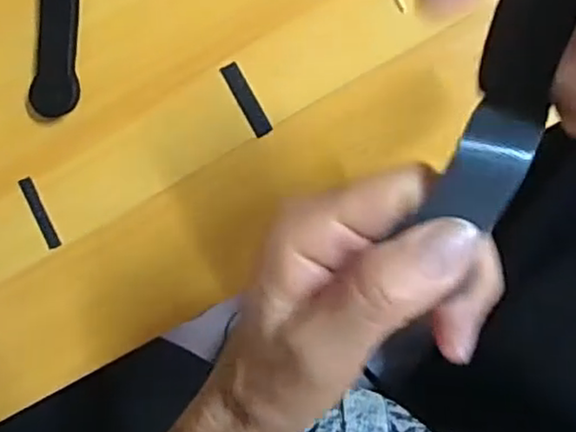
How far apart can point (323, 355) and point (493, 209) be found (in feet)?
0.210

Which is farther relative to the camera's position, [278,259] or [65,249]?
[65,249]

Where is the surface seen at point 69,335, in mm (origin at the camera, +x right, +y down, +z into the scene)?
(-135, 73, 401)

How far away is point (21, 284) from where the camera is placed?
0.400m

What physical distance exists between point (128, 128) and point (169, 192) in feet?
0.158

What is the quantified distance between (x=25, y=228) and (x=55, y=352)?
3.10 inches

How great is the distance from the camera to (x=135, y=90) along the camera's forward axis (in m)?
0.390

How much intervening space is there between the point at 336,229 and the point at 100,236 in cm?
23.3

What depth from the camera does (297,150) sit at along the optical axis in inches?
15.32

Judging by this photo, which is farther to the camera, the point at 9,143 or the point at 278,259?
the point at 9,143

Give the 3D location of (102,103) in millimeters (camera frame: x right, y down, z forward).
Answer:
(-115, -70, 391)

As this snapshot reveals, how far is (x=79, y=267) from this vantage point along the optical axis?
398 mm

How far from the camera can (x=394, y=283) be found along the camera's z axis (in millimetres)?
189

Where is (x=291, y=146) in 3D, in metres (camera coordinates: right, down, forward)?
(0.001, -0.042, 0.389)

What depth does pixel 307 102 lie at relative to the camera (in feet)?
1.263

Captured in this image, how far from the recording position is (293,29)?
383 millimetres

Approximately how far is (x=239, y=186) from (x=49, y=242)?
0.408 feet

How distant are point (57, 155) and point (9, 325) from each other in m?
0.110

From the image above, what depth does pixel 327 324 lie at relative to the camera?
7.78 inches

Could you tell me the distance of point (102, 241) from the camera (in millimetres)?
398
